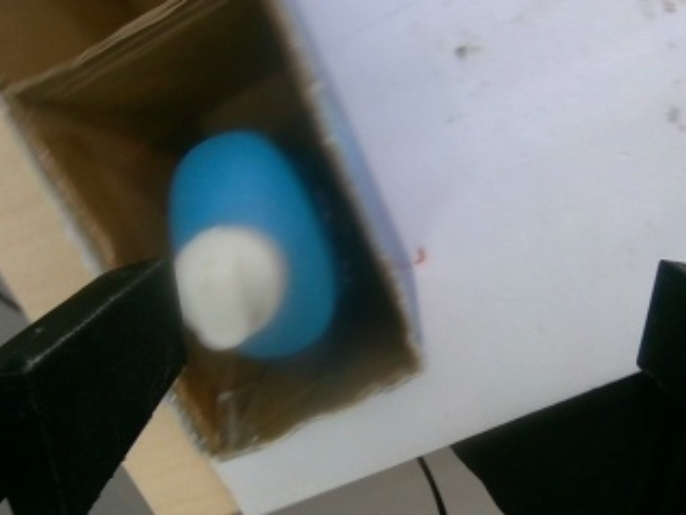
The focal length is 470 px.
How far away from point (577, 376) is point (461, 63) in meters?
0.235

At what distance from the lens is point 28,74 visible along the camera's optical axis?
176 millimetres

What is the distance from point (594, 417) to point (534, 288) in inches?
8.57

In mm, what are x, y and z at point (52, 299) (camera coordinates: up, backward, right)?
(-33, -378, -230)

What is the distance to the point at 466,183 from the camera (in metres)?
0.310

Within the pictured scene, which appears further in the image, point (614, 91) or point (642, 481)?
point (642, 481)

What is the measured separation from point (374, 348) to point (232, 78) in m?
0.171

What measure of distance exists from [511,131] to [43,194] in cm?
34.3

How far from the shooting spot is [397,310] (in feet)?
0.543

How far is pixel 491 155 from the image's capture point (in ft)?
1.002

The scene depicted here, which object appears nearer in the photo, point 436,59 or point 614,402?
point 436,59

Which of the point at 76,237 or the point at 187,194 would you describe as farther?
the point at 76,237

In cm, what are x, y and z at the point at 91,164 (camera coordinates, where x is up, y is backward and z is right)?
(3.7, -18.8, -9.9)

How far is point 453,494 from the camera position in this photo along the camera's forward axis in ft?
3.497

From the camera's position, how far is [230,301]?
129 mm

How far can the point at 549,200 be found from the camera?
0.308 m

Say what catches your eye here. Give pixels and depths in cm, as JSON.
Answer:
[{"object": "box", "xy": [103, 138], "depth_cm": 20.4}, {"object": "blurred bottle", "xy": [264, 234], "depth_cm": 14.7}]

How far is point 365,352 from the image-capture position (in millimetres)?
197
